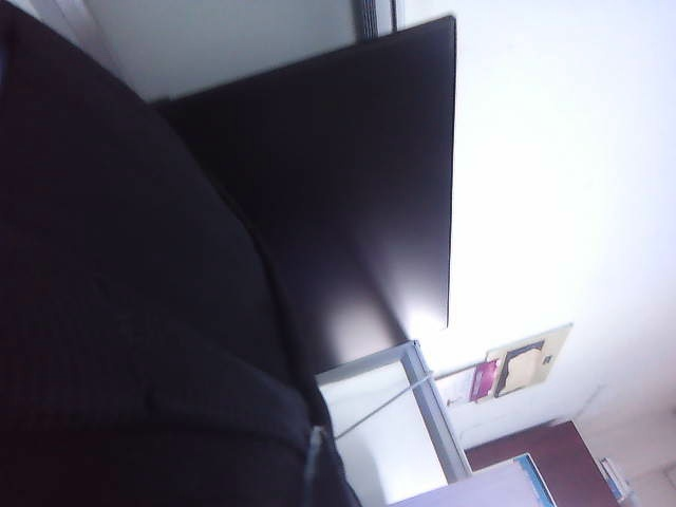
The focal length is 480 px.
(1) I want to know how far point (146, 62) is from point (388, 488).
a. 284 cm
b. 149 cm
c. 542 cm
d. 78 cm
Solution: d
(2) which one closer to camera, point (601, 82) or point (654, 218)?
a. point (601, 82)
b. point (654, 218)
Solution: a
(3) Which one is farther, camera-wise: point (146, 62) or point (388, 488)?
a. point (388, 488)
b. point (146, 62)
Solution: a
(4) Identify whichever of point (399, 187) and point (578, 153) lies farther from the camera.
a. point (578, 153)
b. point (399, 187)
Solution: a
